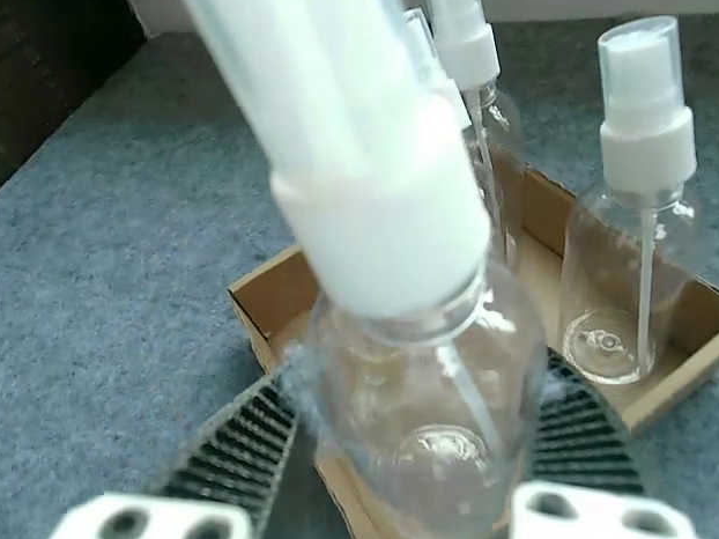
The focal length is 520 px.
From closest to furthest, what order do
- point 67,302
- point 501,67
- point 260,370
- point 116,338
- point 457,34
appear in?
1. point 457,34
2. point 260,370
3. point 116,338
4. point 67,302
5. point 501,67

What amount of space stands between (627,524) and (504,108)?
0.165m

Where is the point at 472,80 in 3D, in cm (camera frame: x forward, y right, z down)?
(18.4, 4.0, -6.6)

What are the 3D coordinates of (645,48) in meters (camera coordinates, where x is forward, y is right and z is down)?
(0.124, 0.068, -0.052)

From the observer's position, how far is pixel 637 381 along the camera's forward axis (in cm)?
21.2

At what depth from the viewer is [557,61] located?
352 mm

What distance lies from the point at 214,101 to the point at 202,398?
26.9 centimetres

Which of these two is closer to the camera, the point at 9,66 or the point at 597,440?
the point at 597,440

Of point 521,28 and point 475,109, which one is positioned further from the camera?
point 521,28

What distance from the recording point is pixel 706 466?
192 millimetres

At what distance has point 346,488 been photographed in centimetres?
19.9

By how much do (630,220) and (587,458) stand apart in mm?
90

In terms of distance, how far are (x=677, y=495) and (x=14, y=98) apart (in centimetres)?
54.2

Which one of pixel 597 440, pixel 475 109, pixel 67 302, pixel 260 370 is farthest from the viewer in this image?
pixel 67 302

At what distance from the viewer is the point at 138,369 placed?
28.7 centimetres

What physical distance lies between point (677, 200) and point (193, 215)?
0.288 metres

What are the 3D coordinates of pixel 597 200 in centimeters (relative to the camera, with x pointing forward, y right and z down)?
(15.4, 7.0, -2.0)

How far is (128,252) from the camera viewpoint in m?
0.347

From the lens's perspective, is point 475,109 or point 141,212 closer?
point 475,109

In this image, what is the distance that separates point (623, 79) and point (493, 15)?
1.044 feet

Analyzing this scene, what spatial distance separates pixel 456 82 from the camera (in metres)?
0.185

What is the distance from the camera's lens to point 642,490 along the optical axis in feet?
0.250

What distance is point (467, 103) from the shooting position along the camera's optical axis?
19.3 cm
